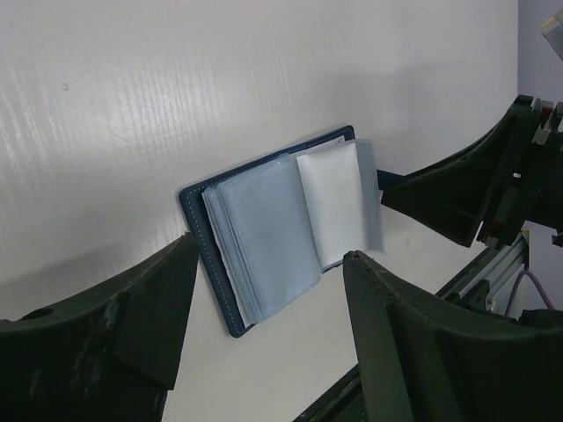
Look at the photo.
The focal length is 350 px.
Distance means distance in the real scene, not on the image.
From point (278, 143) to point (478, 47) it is 38.5 cm.
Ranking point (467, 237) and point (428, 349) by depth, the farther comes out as point (467, 237).
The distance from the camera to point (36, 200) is 15.1 cm.
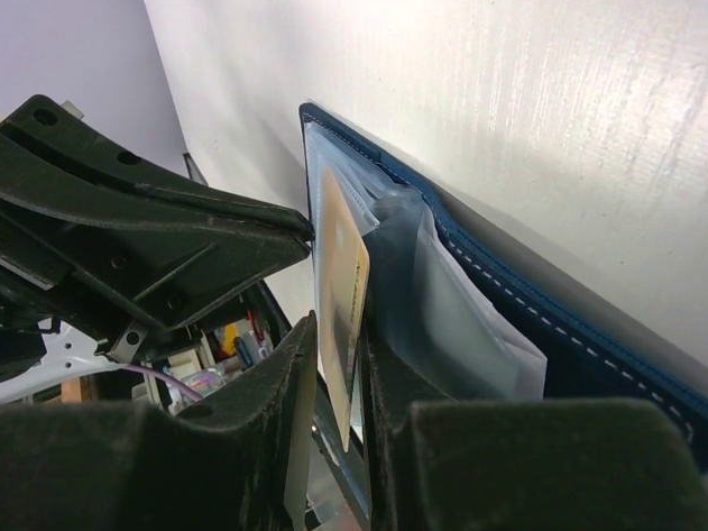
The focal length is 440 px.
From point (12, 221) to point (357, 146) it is 12.9 cm.
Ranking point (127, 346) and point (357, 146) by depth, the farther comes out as point (127, 346).
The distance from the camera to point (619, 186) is 6.8 cm.
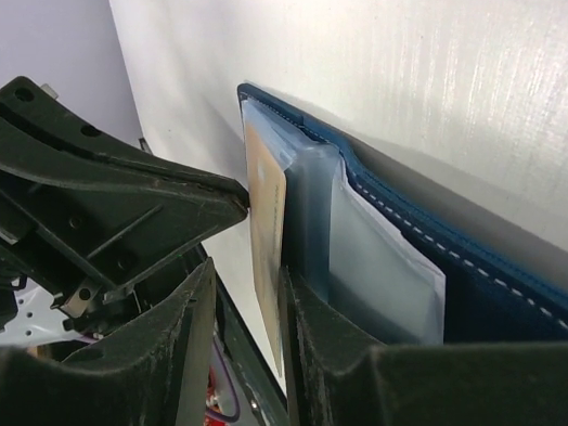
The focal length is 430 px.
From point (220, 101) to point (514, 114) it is 17.1 cm.
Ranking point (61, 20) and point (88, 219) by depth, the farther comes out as point (61, 20).
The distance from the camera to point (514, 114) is 7.1 cm.
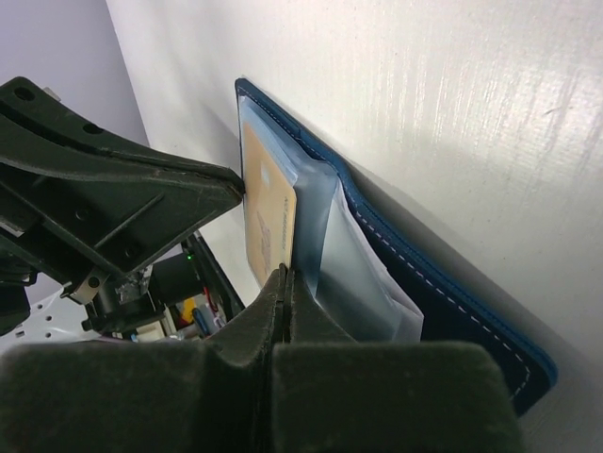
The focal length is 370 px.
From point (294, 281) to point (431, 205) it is 5.6 cm.
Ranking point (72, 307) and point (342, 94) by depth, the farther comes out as point (72, 307).
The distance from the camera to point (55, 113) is 17.3 cm.
